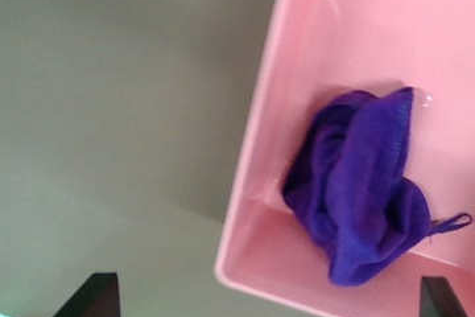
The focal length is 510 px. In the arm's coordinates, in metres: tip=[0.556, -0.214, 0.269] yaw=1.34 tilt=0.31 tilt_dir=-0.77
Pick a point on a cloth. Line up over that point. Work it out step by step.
Cloth: pixel (356, 185)
Where the gripper would land: (346, 50)
Offset right in the picture ≈ 0.016 m
Offset up in the picture ≈ -0.084 m
Picture right, in the arm's axes = (cos(yaw), sin(yaw)) = (cos(1.34), sin(1.34)) = (0.229, 0.973)
Picture up, in the arm's axes = (-sin(yaw), cos(yaw)) = (-0.973, 0.229)
Move = offset right · picture right + offset up · picture up = 0.016 · (0.229, 0.973) + (-0.084) · (-0.973, 0.229) = (0.085, -0.004) m
Target = tip + move = (0.556, -0.214) + (0.085, -0.004) = (0.641, -0.218) m
Distance to move = √(0.085² + (-0.004)²) = 0.085 m
Lined up already (within 0.02 m)? 0.085 ≥ 0.02, so no
